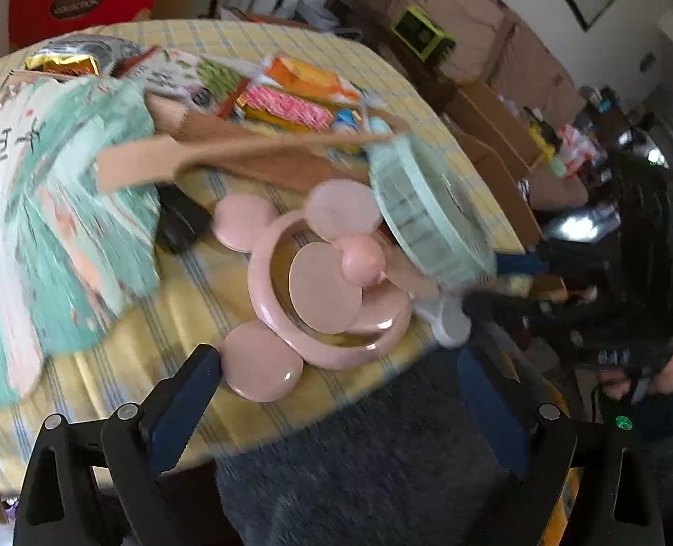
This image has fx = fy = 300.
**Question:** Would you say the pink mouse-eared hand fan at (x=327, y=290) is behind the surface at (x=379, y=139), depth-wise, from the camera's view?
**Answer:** no

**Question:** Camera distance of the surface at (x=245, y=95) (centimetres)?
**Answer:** 18 cm

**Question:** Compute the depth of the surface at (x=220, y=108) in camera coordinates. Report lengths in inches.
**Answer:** 7 in

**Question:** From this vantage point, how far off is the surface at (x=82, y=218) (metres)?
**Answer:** 0.10 m

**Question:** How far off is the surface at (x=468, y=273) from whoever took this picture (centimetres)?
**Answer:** 14 cm

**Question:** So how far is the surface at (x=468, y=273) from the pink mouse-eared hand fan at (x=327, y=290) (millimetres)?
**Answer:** 67 mm

